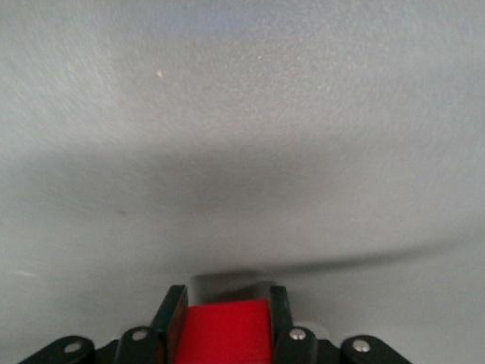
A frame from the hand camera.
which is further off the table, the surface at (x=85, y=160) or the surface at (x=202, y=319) The surface at (x=202, y=319)
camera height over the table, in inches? 5.8 inches
